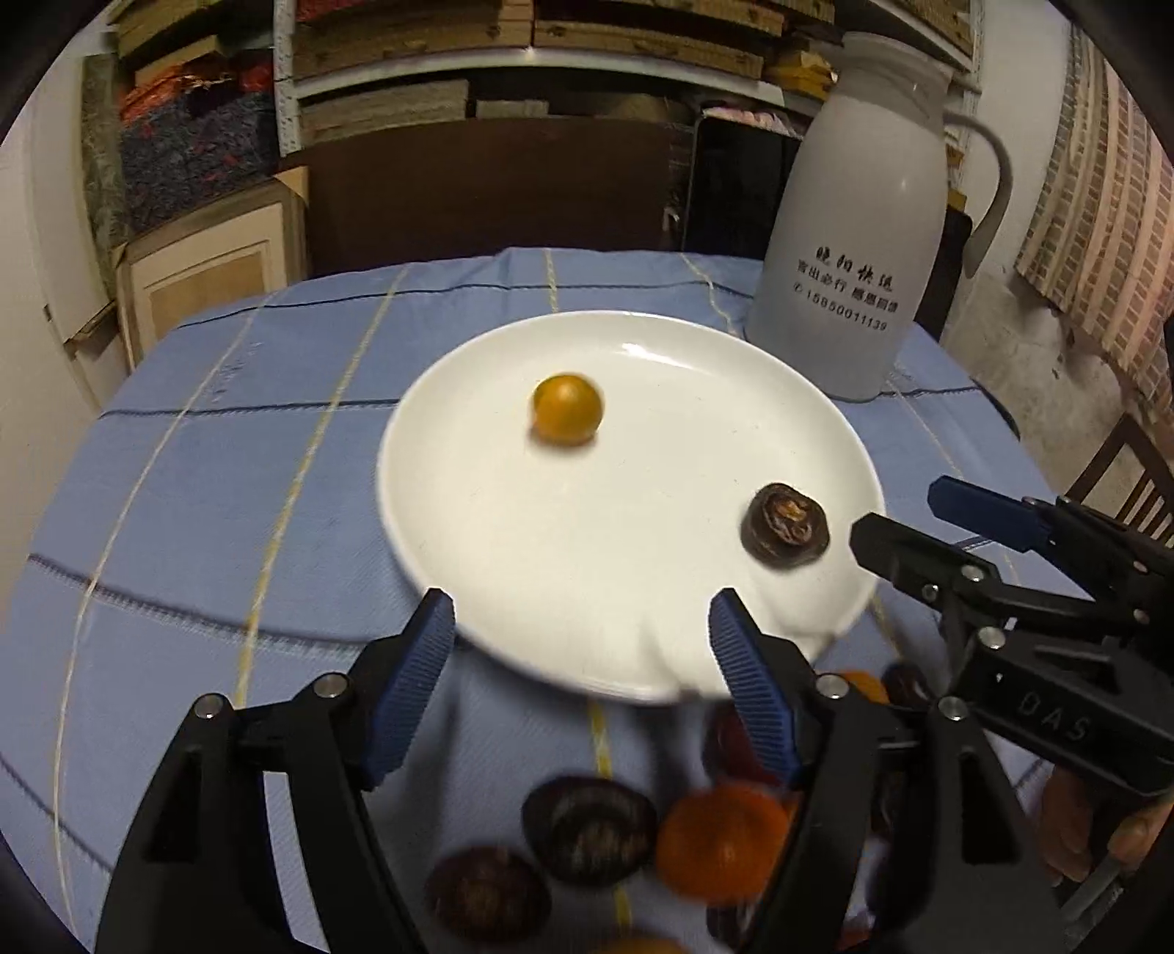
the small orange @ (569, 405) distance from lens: 224 mm
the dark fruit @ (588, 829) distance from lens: 111 mm
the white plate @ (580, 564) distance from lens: 201 mm
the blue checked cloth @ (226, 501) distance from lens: 211 mm
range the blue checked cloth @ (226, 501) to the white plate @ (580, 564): 215 mm
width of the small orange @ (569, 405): 36 mm
